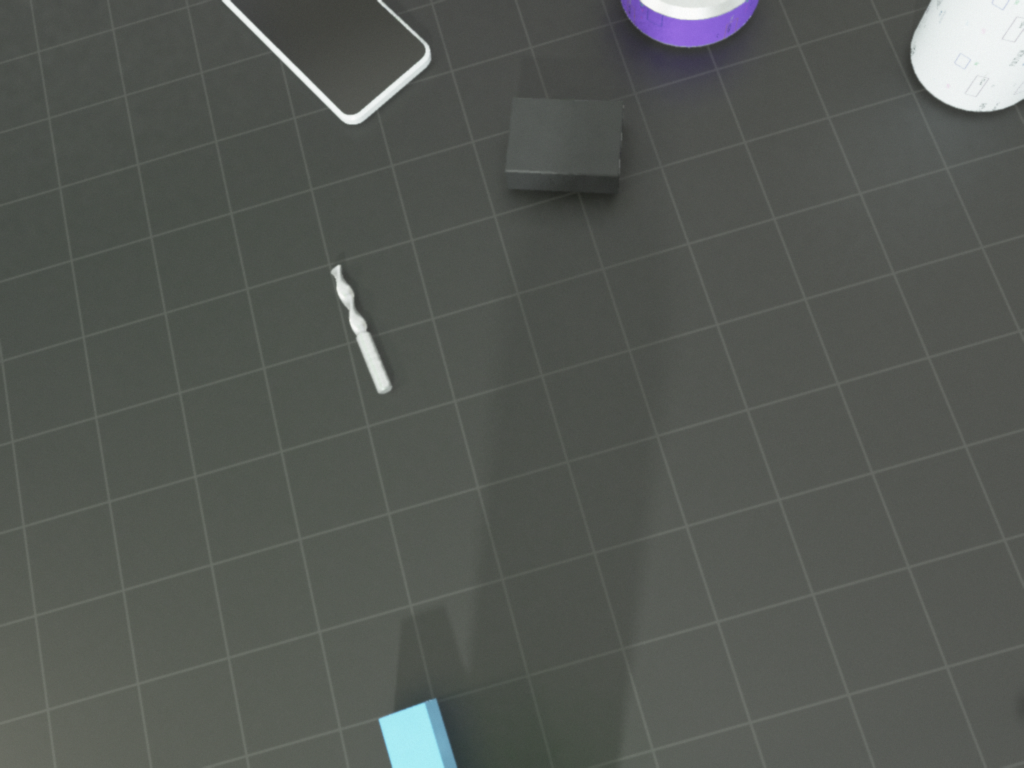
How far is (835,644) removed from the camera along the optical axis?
0.476 meters

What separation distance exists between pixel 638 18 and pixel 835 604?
13.83 inches

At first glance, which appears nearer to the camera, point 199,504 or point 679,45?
point 199,504

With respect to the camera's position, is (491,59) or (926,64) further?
(491,59)

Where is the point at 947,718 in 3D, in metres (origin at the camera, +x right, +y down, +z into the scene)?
(0.214, 0.164, 0.463)

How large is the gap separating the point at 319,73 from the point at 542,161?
157 millimetres

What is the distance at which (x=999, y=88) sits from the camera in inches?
20.22

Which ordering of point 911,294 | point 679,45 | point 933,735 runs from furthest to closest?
point 679,45 > point 911,294 > point 933,735

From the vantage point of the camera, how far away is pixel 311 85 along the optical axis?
578 millimetres

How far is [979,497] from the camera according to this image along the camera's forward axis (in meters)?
0.488

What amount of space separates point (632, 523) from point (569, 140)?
21.7 cm

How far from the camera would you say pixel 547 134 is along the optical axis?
0.537 metres

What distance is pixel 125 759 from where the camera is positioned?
494 mm

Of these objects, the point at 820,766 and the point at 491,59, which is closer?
the point at 820,766

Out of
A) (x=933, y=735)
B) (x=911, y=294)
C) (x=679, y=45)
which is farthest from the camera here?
(x=679, y=45)

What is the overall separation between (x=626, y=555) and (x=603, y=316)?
0.133 metres

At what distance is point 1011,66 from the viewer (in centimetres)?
49.4

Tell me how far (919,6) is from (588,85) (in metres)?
0.202

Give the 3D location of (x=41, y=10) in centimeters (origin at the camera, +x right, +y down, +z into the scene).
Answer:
(-30.9, -24.5, 61.9)

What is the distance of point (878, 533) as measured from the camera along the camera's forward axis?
0.488 m

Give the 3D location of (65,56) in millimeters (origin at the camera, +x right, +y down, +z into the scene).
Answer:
(-288, -211, 608)

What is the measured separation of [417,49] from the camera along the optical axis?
57.6cm

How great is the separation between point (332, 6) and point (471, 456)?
29.9cm
